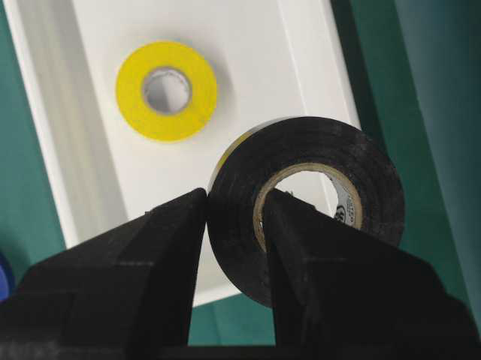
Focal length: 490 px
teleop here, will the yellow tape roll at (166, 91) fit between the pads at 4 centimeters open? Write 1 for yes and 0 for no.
0
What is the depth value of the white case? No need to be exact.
36 centimeters
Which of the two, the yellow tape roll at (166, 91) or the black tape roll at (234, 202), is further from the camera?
the yellow tape roll
